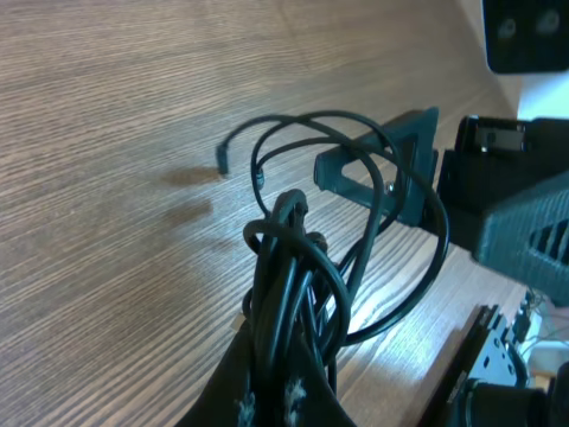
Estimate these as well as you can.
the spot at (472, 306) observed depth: 481 mm
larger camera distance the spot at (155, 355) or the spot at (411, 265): the spot at (411, 265)
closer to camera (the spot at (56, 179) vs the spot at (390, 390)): the spot at (56, 179)
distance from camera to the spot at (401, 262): 417 mm
